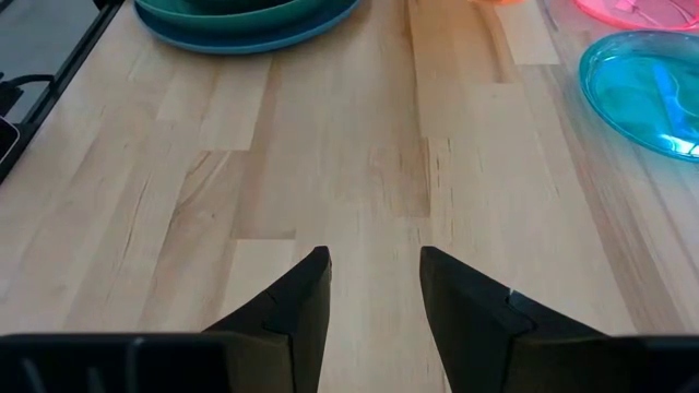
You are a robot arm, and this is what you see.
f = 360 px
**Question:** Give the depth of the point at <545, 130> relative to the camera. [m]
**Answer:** 0.286 m

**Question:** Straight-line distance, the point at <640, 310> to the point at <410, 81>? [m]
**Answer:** 0.239 m

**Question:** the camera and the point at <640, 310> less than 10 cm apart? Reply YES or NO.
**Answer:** NO

